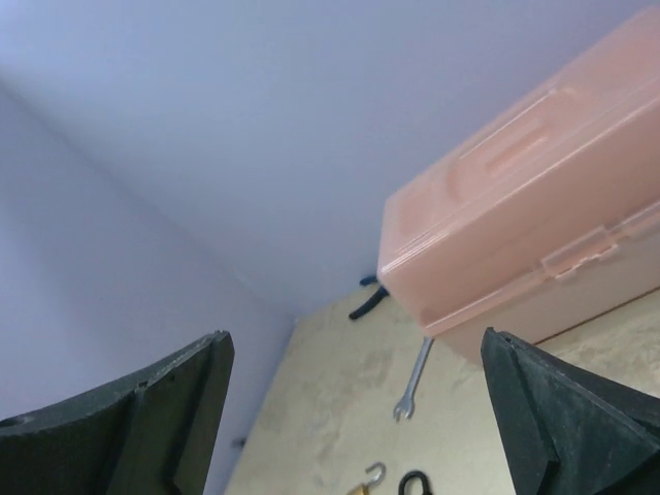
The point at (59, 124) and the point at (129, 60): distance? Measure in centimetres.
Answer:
26.5 cm
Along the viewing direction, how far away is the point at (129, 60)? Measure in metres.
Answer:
0.830 m
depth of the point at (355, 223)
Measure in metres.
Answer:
0.917 m
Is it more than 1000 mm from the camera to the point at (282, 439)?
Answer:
no
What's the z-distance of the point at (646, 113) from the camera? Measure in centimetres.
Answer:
36.8 cm
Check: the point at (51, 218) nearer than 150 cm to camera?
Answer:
yes
